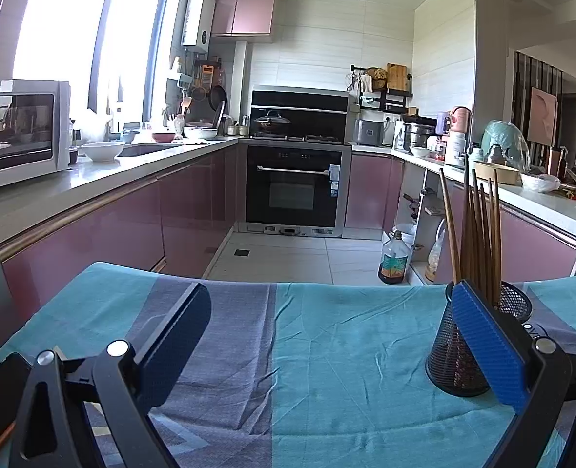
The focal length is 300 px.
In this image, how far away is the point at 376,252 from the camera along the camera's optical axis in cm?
211.9

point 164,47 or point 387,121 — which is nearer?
point 164,47

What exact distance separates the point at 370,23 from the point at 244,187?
1859mm

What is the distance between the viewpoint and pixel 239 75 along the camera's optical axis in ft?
7.597

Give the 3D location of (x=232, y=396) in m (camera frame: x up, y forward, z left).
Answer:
(-0.138, 0.225, 0.051)

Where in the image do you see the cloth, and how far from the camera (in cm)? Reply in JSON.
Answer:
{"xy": [352, 372], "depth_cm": 25.7}

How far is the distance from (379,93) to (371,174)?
32.96 inches

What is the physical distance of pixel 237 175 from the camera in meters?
2.214

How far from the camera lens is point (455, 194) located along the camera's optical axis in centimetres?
121.3

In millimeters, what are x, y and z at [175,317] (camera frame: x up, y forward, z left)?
(-27, 90, 37)

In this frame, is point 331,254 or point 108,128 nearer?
point 108,128

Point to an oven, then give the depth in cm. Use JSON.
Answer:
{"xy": [296, 187], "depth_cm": 223.6}

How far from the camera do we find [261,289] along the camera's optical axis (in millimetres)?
375

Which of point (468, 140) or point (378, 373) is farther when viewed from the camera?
point (468, 140)

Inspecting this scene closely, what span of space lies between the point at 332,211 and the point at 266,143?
722mm

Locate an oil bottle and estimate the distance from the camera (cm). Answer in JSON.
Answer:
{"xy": [394, 260], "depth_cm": 168.8}

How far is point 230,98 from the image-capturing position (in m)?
2.405

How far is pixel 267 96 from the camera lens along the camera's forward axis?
2.360 m

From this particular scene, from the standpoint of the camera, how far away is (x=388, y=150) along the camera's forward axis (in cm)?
207.8

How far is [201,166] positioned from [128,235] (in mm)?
745
